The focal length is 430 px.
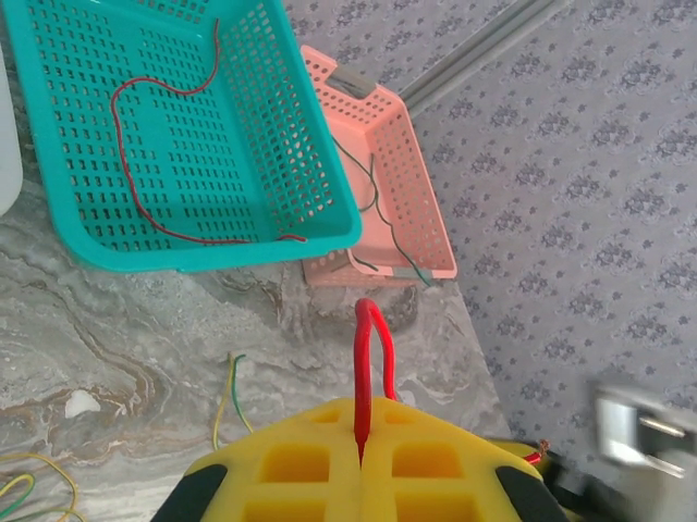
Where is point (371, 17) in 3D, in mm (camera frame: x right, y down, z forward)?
(27, -362, 630)

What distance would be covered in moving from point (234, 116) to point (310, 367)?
296 mm

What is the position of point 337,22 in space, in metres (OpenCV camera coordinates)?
(-0.024, -0.348, 0.615)

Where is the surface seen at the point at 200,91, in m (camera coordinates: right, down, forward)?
(-0.172, -0.191, 0.477)

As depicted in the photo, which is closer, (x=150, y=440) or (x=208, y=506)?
(x=208, y=506)

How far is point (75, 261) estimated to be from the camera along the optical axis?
0.33 metres

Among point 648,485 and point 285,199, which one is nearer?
point 648,485

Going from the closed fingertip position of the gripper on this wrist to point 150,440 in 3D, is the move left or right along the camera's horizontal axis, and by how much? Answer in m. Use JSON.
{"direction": "left", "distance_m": 0.154}

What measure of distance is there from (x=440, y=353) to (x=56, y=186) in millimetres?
518

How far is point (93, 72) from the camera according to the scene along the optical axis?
390 millimetres

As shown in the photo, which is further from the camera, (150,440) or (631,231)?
(631,231)

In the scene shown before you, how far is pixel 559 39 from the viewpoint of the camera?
681mm

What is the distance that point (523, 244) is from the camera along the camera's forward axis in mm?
732

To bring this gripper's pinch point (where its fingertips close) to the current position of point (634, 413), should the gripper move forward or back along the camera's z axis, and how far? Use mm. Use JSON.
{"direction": "forward", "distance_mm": 117}

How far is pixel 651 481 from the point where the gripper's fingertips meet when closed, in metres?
0.20

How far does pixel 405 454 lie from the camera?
71mm

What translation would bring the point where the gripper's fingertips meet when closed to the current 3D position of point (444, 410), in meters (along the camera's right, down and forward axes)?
(0.123, 0.169, 0.490)

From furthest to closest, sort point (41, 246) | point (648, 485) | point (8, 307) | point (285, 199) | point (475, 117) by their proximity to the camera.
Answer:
1. point (475, 117)
2. point (285, 199)
3. point (41, 246)
4. point (8, 307)
5. point (648, 485)

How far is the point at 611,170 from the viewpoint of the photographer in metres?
0.64

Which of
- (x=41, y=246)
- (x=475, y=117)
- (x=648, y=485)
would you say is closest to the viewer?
(x=648, y=485)

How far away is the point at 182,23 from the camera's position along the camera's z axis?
1.579 ft

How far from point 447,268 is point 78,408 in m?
0.44

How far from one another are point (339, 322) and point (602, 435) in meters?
0.32

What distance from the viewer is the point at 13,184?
22.2 centimetres

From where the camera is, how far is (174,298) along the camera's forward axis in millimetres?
372

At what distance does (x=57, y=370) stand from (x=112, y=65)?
0.29 metres

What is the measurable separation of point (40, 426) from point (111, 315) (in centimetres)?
8.7
